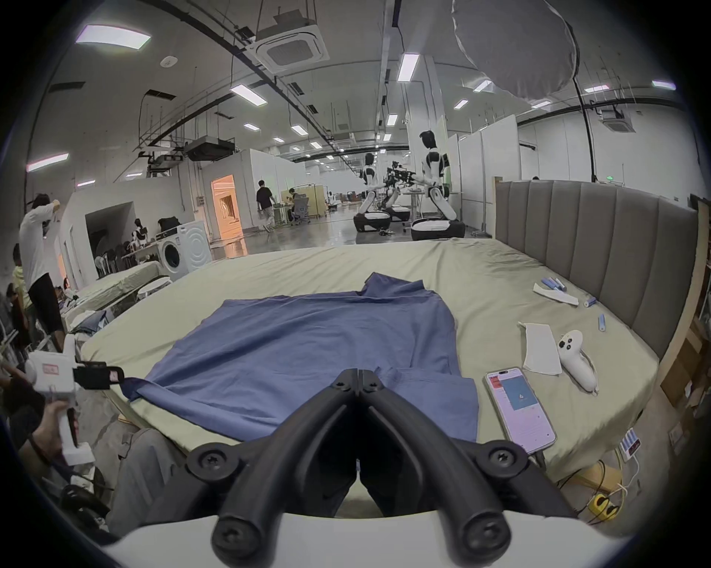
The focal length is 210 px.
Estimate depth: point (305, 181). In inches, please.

286.9 inches

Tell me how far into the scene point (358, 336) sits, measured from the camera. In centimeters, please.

42.0 centimeters

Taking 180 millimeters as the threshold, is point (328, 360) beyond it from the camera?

Yes

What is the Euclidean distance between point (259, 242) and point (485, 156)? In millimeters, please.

5346 millimeters

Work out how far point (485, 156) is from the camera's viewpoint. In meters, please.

2.520 meters

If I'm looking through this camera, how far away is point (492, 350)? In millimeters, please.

328 millimeters

